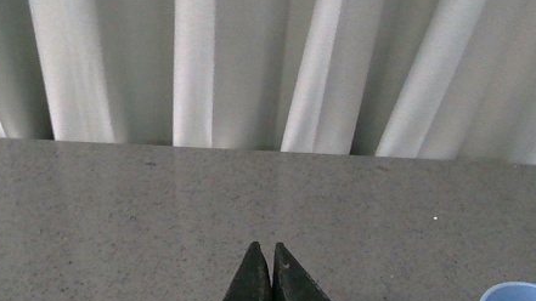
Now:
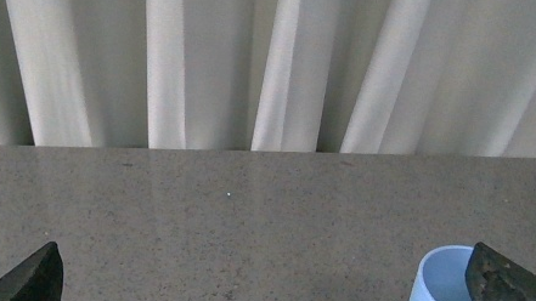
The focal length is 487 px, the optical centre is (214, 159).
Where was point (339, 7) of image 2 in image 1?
[384, 2]
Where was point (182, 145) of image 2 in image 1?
[209, 143]
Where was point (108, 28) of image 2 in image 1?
[134, 19]
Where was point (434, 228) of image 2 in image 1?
[479, 245]
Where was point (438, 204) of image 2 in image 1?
[482, 217]
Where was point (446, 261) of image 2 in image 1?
[510, 300]
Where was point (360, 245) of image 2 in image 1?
[399, 262]
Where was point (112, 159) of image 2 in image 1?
[134, 157]
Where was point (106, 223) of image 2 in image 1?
[128, 229]
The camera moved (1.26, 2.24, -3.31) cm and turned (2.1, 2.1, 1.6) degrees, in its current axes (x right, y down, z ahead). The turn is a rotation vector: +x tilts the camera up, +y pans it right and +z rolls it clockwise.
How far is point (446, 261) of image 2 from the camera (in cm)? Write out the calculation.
Match in image 1: (510, 300)
Lens distortion: small
Corrected for the turn = (510, 300) rotated by (-2.1, -2.1, -1.6) degrees = (493, 308)
Parallax in x = 493 - 446 = 47 px
Pixels from centre = 493 - 214 = 279 px
Depth = (focal length * move right - pixels from centre * move ahead) / parallax = (487 * 1.26 - 279 * (-3.31)) / 47 = (613.62 - (-923.49)) / 47 = 1537.11 / 47 = 32.7 cm
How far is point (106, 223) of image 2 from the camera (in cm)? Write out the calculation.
Match in image 1: (128, 229)
Lens distortion: small
Corrected for the turn = (128, 229) rotated by (-2.1, -2.1, -1.6) degrees = (111, 251)
Parallax in y = 251 - 223 = 28 px
Pixels from centre = 251 - 159 = 92 px
Depth = (focal length * move down - pixels from centre * move ahead) / parallax = (487 * 2.24 - 92 * (-3.31)) / 28 = (1090.88 - (-304.52)) / 28 = 1395.4 / 28 = 49.8 cm
